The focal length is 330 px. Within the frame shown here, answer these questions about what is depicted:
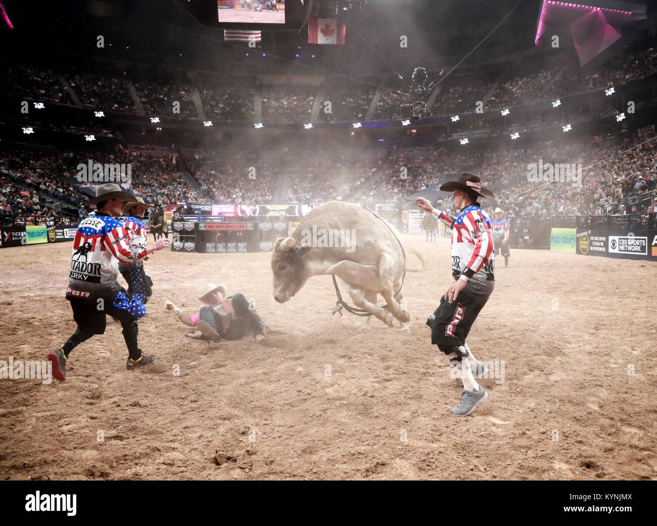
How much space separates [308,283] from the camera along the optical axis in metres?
10.1

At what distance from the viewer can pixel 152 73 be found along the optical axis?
40938 mm

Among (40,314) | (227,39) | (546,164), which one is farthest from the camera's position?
(546,164)

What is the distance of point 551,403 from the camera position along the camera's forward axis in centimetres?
346

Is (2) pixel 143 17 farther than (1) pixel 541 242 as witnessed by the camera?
Yes

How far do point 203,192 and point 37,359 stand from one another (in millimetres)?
35919

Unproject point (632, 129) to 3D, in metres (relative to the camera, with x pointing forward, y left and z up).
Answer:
(27.97, -25.42, 11.20)

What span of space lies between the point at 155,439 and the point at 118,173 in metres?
40.3

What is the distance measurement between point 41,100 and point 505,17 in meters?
46.5

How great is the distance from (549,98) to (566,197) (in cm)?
1613

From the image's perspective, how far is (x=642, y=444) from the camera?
9.03 feet

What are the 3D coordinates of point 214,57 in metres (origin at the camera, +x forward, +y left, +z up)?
(42.00, 14.37, 25.83)

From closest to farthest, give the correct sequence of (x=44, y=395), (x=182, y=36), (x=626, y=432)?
(x=626, y=432), (x=44, y=395), (x=182, y=36)

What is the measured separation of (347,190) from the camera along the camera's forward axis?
131 feet

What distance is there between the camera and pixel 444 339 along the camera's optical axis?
3336 millimetres

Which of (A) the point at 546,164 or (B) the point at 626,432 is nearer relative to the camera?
(B) the point at 626,432

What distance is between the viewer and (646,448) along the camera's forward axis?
2703 millimetres

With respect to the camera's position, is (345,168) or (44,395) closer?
(44,395)

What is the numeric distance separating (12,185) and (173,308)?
30.0 metres

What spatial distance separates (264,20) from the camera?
11289 millimetres

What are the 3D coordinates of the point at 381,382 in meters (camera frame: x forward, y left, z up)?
(3.98, -0.63, -1.42)

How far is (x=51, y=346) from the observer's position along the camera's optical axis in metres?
4.97

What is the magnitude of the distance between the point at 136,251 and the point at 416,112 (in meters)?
29.6
